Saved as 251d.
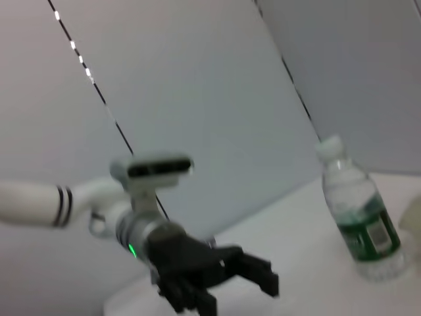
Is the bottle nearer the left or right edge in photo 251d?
right
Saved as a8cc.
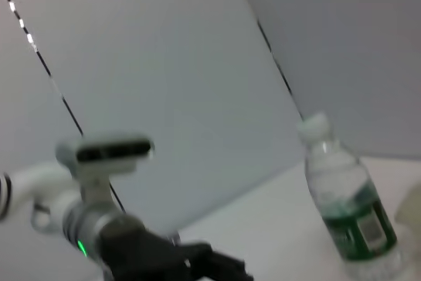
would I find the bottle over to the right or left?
right
